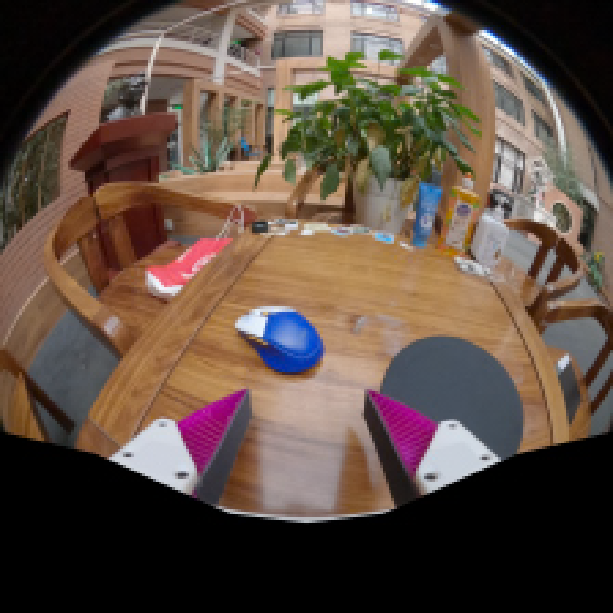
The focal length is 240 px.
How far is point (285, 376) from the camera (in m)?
0.24
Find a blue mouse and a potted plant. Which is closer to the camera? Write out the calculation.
Blue mouse: at (285, 340), depth ≈ 23.8 cm
Potted plant: at (387, 138), depth ≈ 79.1 cm
Compare the depths: 23.8 < 79.1
Answer: blue mouse
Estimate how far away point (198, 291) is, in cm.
34.6
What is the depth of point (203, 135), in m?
4.31
